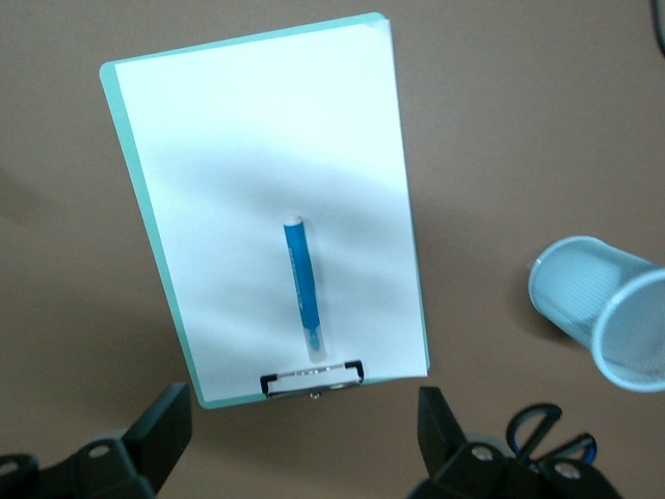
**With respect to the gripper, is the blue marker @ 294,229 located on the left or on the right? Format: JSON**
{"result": "left"}

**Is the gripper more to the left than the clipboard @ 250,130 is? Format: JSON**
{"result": false}

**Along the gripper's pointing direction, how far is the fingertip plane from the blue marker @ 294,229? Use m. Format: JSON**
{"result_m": 0.171}

